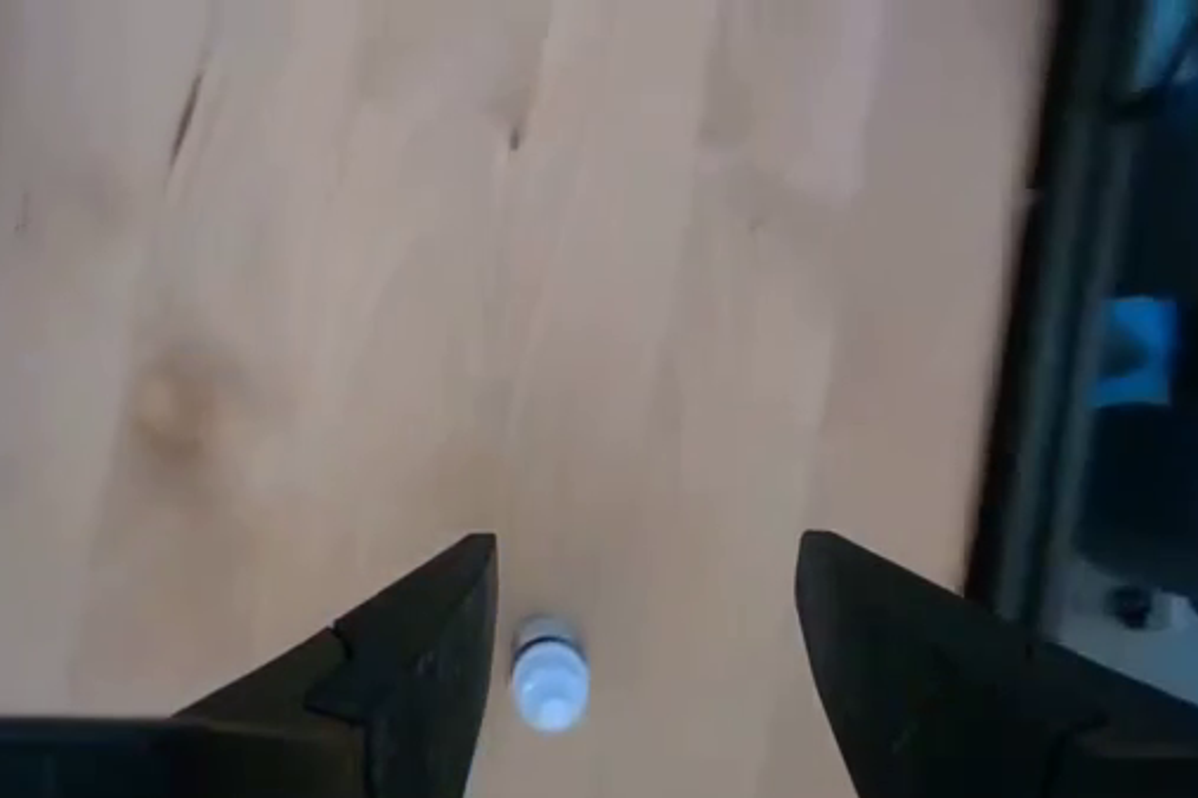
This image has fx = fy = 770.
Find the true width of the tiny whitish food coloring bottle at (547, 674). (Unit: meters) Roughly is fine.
Probably around 0.02 m.
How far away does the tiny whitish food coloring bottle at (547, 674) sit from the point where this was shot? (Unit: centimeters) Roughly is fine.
18 cm from the camera.
